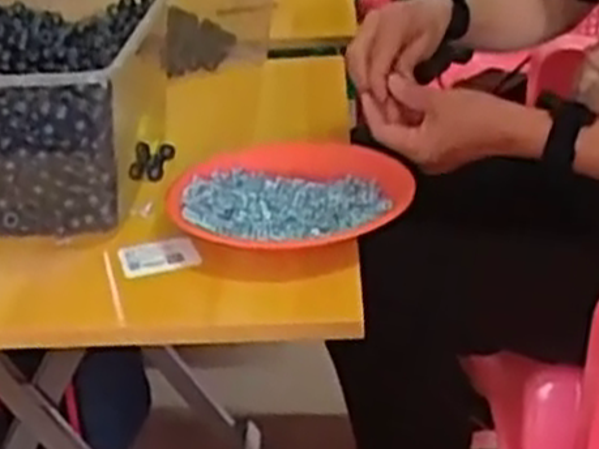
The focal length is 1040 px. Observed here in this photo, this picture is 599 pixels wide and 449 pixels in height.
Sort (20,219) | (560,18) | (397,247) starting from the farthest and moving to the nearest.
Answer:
(560,18) > (397,247) > (20,219)

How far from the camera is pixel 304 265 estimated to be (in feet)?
2.509

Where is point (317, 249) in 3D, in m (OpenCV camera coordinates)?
(0.013, 0.019, 0.760)

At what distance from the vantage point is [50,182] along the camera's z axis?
0.796 m

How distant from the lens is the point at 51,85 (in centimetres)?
75.4

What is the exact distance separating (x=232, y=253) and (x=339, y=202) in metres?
0.115

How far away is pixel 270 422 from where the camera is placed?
142.1 cm

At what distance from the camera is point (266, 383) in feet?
4.518

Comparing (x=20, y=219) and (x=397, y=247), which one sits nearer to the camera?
(x=20, y=219)

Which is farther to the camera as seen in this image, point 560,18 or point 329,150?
point 560,18

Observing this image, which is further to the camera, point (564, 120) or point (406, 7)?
point (406, 7)

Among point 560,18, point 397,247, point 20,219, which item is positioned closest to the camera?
point 20,219

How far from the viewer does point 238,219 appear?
80.3cm

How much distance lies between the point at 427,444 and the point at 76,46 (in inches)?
19.16

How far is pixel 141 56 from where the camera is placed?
3.848ft

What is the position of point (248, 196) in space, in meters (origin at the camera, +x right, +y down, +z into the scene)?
(-0.042, -0.023, 0.841)

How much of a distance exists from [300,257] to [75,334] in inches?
6.80

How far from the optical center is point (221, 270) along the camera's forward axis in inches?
29.84

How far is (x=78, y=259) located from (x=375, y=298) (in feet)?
0.884

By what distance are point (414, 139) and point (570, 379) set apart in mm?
275

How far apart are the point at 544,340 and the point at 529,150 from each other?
0.177 metres

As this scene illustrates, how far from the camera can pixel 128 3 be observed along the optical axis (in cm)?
97.5

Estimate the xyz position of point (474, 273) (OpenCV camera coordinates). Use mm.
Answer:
(152, 43, 917)
